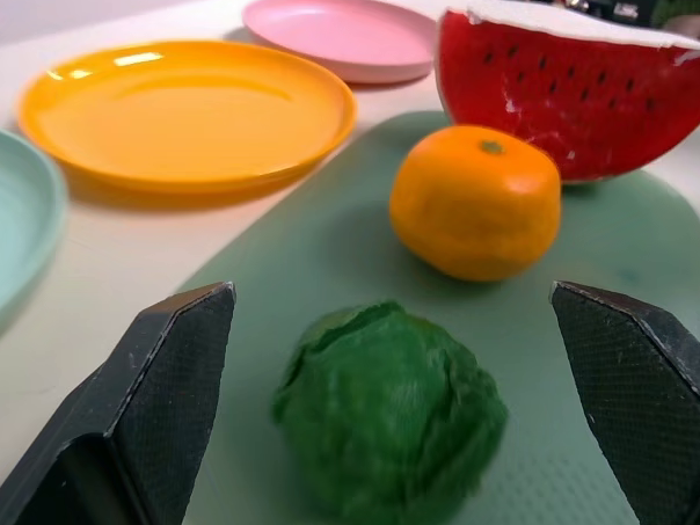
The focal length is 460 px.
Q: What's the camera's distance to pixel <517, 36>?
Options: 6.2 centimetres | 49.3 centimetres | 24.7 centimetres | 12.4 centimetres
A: 24.7 centimetres
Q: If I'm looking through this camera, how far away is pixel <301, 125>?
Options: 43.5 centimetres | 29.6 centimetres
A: 29.6 centimetres
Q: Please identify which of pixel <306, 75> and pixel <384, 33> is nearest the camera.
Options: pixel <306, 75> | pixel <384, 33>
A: pixel <306, 75>
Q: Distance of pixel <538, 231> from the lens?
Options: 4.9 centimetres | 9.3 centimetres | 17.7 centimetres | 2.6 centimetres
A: 17.7 centimetres
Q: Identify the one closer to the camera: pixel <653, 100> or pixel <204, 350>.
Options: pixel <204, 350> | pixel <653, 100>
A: pixel <204, 350>
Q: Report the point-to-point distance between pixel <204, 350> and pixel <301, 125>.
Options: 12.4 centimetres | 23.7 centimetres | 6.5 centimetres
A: 23.7 centimetres
